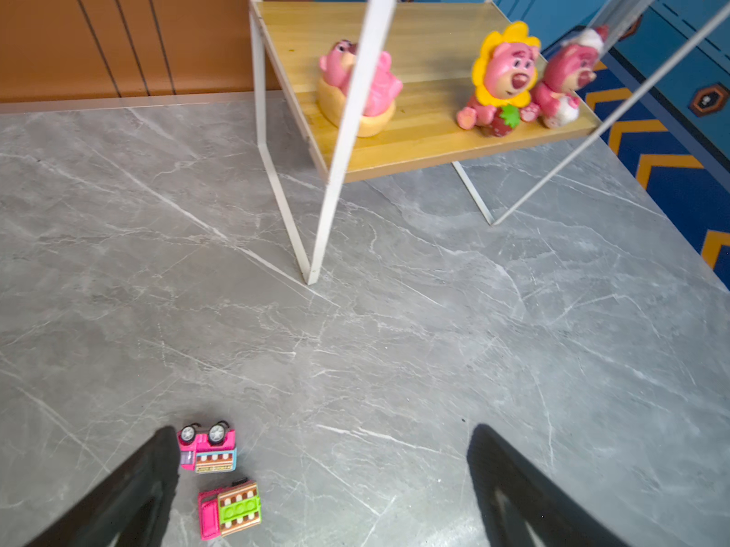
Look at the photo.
3D dist pixel (127, 497) to pixel (147, 89)	21 in.
camera-to-pixel (347, 48) distance	8 in.
front-most of pixel (367, 374), pixel (147, 89)	Pixel (367, 374).
depth reading for pixel (642, 435)	15 in.
pixel (183, 449) depth estimate	9 in.
pixel (524, 309) z-depth	16 in.
